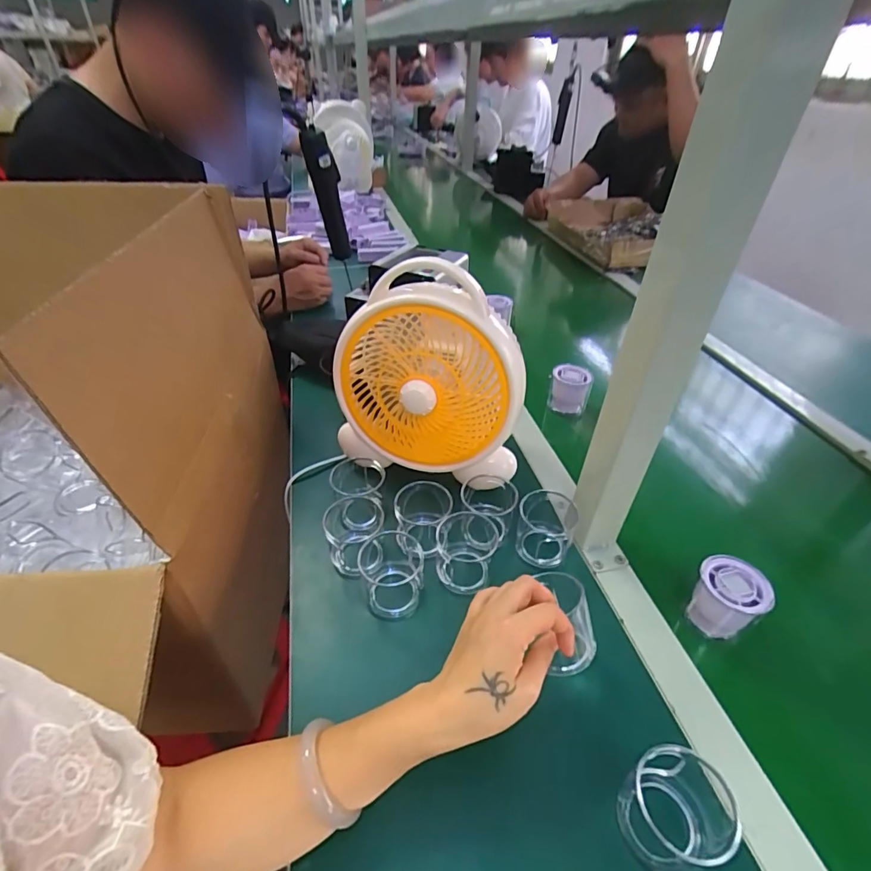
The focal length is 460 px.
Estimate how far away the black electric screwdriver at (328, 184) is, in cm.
76.6
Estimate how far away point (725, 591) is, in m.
0.40
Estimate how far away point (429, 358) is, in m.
0.47
